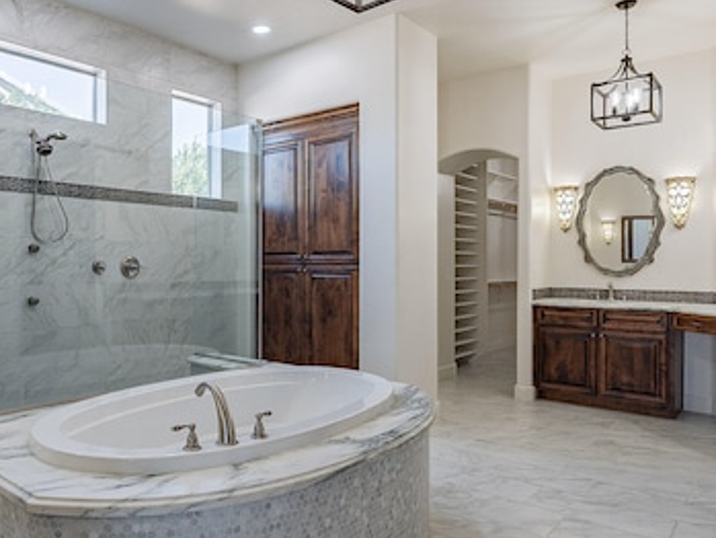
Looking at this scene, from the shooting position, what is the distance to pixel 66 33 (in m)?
3.83

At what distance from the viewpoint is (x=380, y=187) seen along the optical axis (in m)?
4.38

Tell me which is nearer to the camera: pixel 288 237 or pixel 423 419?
pixel 423 419

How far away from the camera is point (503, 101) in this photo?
5.74m

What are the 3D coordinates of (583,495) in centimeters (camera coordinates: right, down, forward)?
(115, 119, 341)

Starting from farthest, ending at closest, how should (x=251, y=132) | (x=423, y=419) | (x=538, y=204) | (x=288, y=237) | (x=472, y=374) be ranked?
(x=472, y=374) > (x=538, y=204) > (x=288, y=237) > (x=251, y=132) > (x=423, y=419)

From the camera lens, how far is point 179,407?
2.59m

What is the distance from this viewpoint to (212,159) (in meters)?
3.77

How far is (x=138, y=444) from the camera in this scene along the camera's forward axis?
2.40 metres

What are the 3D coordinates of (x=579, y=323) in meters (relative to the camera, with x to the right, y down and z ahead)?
(1.83, 0.46, 5.49)

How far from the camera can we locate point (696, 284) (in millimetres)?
5536

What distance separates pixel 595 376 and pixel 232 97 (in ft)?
13.0

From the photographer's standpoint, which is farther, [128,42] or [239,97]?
[239,97]

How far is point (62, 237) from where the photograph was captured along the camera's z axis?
2962 mm

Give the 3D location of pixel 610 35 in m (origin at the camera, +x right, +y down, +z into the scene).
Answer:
(1.91, -1.82, 4.99)

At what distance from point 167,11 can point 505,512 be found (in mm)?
3806

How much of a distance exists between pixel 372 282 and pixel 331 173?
912mm

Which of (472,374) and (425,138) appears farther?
(472,374)

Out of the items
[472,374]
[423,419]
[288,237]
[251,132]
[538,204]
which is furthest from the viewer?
[472,374]

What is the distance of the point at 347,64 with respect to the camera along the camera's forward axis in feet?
15.0

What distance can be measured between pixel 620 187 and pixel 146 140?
4317 mm

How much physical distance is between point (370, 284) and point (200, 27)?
2.34 meters

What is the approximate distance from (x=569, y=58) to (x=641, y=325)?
91.2 inches
